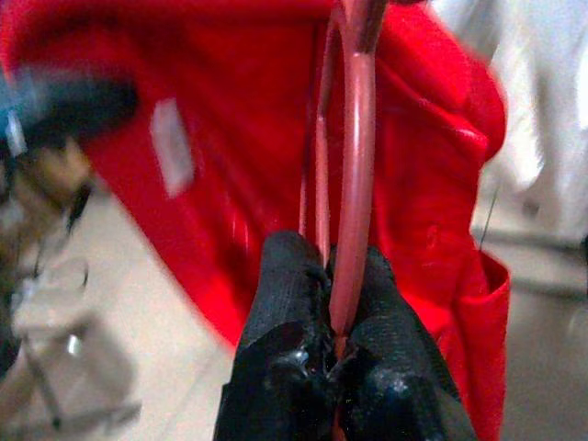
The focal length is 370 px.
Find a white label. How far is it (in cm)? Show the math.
Position in the image: (168, 133)
Edges: (159, 102), (183, 189)
Span in the image = √((183 − 159)² + (189 − 102)²) = 90 px
Real span ≈ 3.9 cm
Depth = focal length × real span / span in the image = 370 × 3.9 / 90 = 16.0 cm
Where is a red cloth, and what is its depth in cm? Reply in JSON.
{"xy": [205, 229], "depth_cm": 18.2}
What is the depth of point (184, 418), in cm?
90.3
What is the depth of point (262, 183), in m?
0.18
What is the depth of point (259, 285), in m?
0.07
